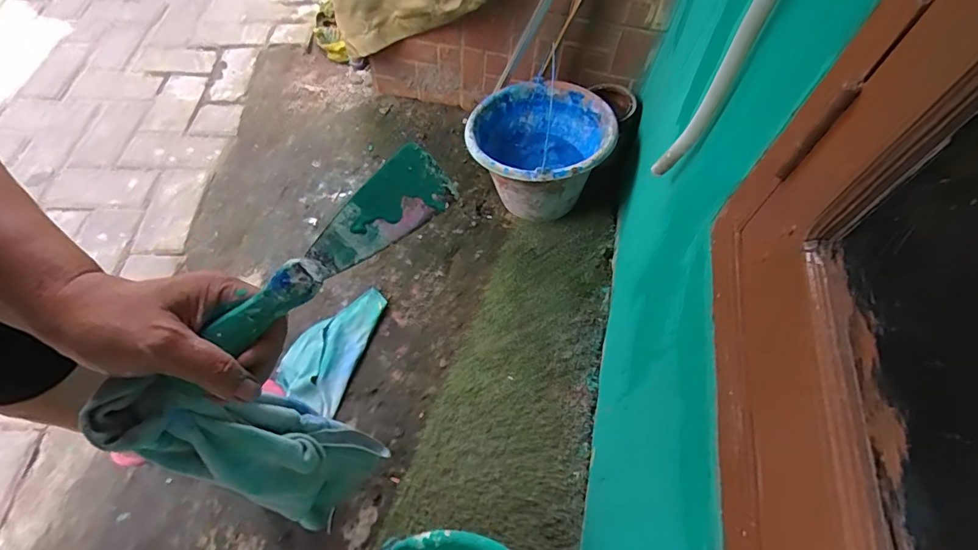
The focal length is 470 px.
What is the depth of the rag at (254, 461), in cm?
40.2
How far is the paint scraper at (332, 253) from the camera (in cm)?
30.8
